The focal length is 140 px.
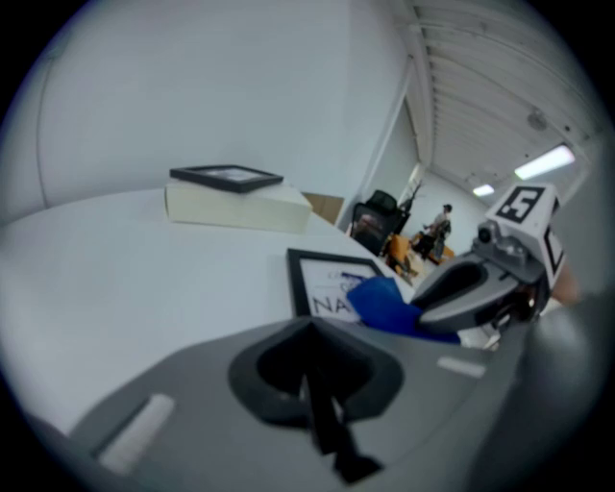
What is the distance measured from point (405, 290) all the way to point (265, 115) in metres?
0.69

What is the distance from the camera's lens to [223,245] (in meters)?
0.18

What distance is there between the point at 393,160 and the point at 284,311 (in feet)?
7.67

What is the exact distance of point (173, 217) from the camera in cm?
17.8

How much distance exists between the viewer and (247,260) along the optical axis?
172 millimetres

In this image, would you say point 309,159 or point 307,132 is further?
point 309,159

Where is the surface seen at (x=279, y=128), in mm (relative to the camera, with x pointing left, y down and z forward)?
(118, -484, 496)

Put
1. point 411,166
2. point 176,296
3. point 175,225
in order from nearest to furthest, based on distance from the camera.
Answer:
point 176,296 < point 175,225 < point 411,166

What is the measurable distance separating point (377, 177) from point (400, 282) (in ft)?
5.76

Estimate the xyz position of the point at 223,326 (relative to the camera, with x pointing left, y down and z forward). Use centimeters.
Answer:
(6.9, 6.6, 10.1)

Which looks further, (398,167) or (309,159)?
(398,167)

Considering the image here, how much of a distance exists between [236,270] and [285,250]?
0.08 metres

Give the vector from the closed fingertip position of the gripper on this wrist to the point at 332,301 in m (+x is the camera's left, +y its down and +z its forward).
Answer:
(-0.018, 0.006, 0.038)

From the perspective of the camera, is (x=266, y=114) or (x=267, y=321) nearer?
(x=267, y=321)

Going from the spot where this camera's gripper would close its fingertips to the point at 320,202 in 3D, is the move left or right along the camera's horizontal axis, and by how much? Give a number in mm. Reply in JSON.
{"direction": "right", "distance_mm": 76}

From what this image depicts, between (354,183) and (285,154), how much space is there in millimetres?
726

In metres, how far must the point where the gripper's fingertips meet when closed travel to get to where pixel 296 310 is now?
0.03

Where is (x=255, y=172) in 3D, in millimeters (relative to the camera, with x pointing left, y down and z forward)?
(131, -183, 328)

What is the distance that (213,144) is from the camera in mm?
378

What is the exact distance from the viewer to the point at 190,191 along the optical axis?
0.557ft

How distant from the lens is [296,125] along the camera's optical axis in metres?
0.53

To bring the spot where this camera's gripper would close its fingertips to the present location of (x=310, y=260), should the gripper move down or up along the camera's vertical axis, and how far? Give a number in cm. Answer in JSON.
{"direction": "up", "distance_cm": 3.2}

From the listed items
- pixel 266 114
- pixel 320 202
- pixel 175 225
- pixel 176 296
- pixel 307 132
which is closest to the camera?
pixel 176 296

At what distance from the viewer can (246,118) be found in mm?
394

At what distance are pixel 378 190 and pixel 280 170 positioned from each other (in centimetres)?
93.7

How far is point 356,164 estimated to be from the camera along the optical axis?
1.00 meters

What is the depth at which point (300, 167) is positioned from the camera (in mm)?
687
